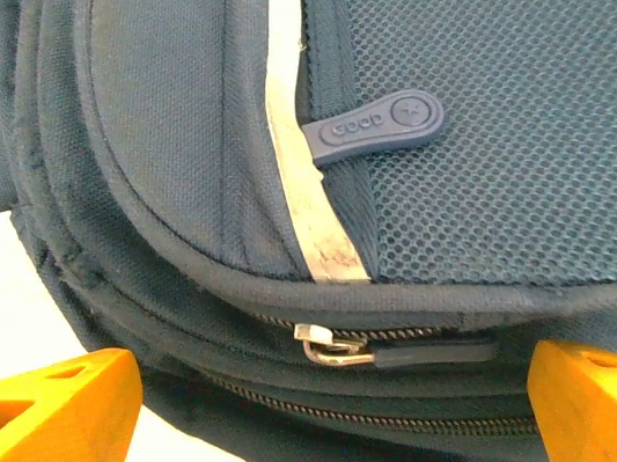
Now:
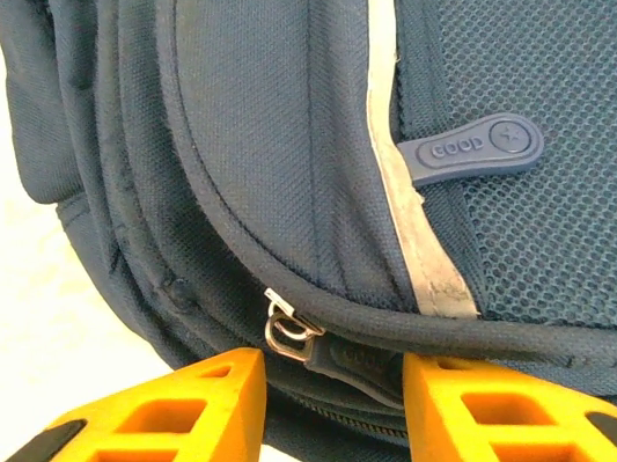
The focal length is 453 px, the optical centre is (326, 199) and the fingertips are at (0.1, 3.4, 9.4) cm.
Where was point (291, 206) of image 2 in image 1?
[197, 189]
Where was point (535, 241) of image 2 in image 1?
[432, 208]
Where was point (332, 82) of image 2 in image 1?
[235, 72]
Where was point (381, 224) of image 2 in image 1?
[273, 198]
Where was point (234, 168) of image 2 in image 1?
[142, 156]
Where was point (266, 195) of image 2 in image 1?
[173, 179]
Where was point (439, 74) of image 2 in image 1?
[347, 59]
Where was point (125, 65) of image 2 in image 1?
[45, 55]
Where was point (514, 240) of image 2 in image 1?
[411, 208]
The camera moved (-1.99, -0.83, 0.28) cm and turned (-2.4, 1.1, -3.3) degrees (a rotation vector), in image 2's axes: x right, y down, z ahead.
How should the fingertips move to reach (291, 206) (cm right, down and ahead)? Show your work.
Same point in image 1: (197, 189)
Lens distortion: small
With the camera's turn undone = (197, 189) rotated by (2.4, -1.1, 3.3) degrees = (189, 162)
Parallax in x = 189 - 291 = -102 px
Pixels from centre = 189 - 326 = -137 px
Depth = (focal length × move right - pixels from centre × move ahead) / parallax = (453 × (-1.99) - (-137) × 0.28) / (-102) = (-901.47 - (-38.36)) / (-102) = -863.11 / (-102) = 8.5 cm
Right of the camera = (x - centre x) × depth / focal length = (291 - 326) × 8.5 / 453 = -0.7 cm
Down from the camera = (y - centre y) × depth / focal length = (206 - 199) × 8.5 / 453 = 0.1 cm
Offset = (right, down, depth) - fingertips = (-0.7, 0.1, 8.5) - (0.1, 3.4, 9.4) = (-0.8, -3.3, -0.9) cm
Would closing now pinch that exact spot? no
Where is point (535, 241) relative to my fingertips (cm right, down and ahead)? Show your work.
Same point in image 1: (432, 208)
Lens distortion: small
With the camera's turn undone = (432, 208) rotated by (2.4, -1.1, 3.3) degrees = (423, 195)
Parallax in x = 423 - 535 = -112 px
Pixels from centre = 423 - 326 = 97 px
Depth = (focal length × move right - pixels from centre × move ahead) / parallax = (453 × (-1.99) - 97 × 0.28) / (-112) = (-901.47 - 27.16) / (-112) = -928.63 / (-112) = 8.3 cm
Right of the camera = (x - centre x) × depth / focal length = (535 - 326) × 8.3 / 453 = 3.8 cm
Down from the camera = (y - centre y) × depth / focal length = (241 - 199) × 8.3 / 453 = 0.8 cm
Offset = (right, down, depth) - fingertips = (3.8, 0.8, 8.3) - (0.1, 3.4, 9.4) = (3.7, -2.6, -1.1) cm
Would closing now pinch that exact spot? no
